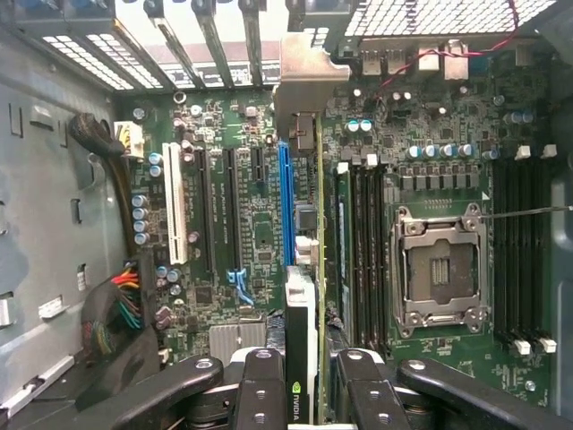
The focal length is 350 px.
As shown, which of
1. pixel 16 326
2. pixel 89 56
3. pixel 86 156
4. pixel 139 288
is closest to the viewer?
pixel 16 326

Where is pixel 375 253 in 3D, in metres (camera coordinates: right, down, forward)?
(0.069, 0.027, 0.270)

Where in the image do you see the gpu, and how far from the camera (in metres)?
[302, 309], 0.125 metres

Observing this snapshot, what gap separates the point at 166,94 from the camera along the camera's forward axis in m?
0.258

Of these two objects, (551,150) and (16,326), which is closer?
(16,326)

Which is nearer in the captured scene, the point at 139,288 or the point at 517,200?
the point at 139,288

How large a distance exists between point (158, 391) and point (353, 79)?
0.238m

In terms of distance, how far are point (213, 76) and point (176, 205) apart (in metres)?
0.091

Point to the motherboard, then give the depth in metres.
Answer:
(255, 233), 0.267 metres

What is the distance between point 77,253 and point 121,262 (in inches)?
2.06

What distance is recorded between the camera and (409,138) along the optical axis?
0.873 feet

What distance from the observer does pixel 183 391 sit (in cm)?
8.7

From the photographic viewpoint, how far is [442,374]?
0.095 m

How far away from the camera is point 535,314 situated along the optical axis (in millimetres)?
274

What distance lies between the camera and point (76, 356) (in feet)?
0.619

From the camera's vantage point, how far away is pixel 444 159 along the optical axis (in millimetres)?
268

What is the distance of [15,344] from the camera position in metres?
0.149

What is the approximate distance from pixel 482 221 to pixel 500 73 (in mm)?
114

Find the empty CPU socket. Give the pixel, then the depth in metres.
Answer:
(439, 270), 0.272 metres

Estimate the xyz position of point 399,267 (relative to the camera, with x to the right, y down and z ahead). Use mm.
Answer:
(87, 37, 269)
